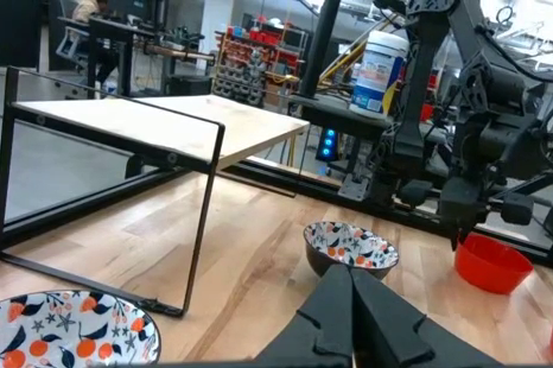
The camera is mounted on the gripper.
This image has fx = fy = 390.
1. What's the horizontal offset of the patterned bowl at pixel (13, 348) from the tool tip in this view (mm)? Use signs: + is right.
-241
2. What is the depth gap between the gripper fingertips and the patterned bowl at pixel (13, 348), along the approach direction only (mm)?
138
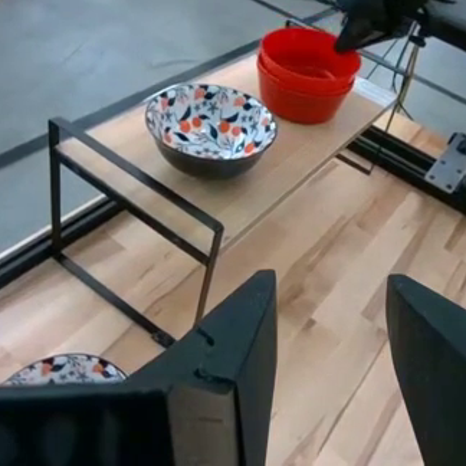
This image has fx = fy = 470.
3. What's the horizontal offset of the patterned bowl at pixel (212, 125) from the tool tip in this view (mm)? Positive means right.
-101
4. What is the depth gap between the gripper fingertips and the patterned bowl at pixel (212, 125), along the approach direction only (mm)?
411
